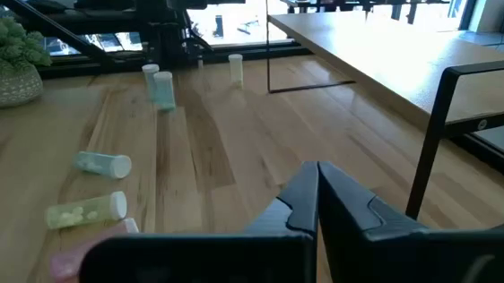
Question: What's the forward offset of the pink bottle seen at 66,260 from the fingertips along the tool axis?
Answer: 3.8 in

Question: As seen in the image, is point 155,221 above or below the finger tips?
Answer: below

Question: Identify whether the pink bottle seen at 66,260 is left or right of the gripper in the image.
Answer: left

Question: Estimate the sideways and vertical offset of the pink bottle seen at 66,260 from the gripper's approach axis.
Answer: 8.2 in left, 5.7 in down

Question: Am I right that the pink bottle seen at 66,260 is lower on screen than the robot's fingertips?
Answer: yes

